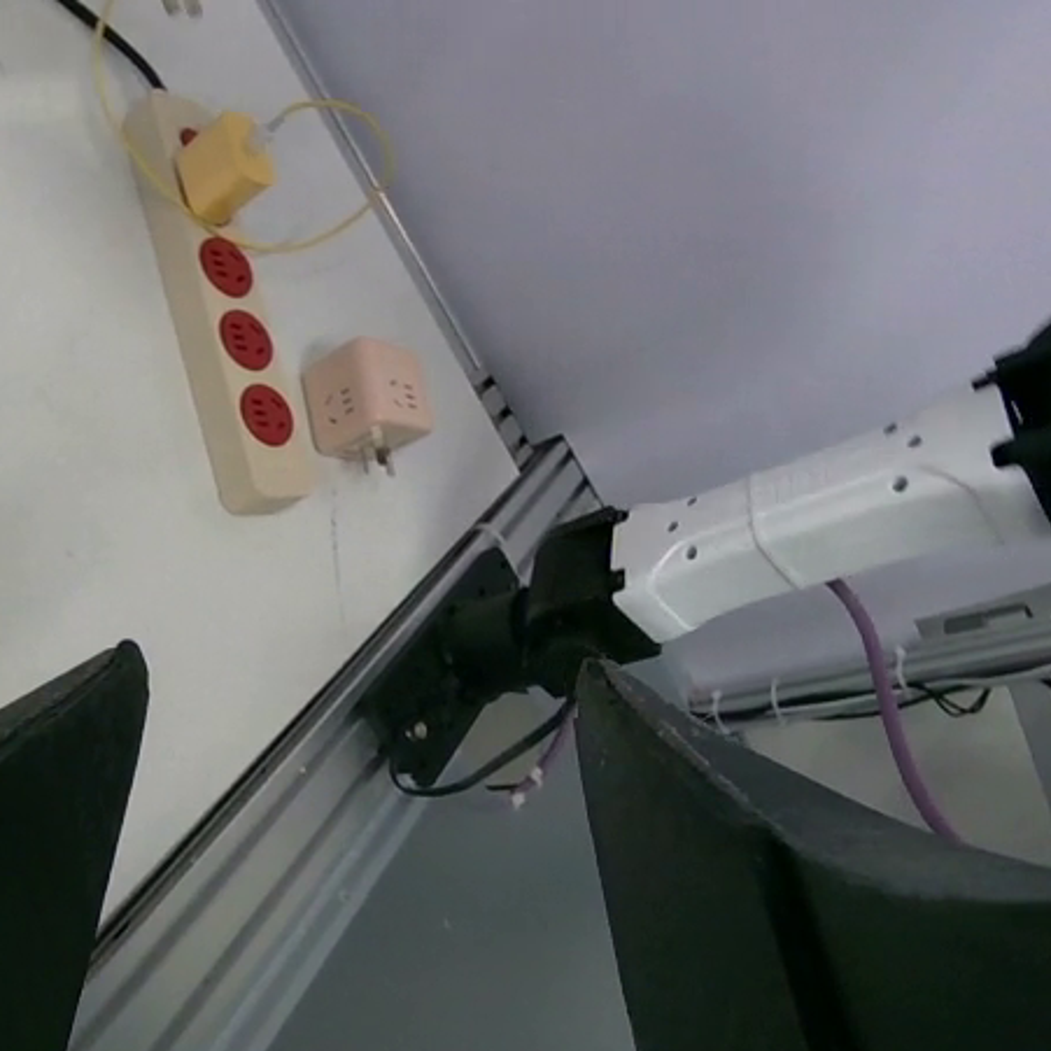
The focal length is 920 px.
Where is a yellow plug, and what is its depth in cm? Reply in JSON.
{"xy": [224, 168], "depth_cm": 48.9}
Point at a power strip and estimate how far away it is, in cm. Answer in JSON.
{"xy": [255, 436], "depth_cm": 49.6}
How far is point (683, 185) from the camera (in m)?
0.671
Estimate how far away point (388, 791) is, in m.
0.532
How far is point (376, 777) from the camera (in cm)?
53.0
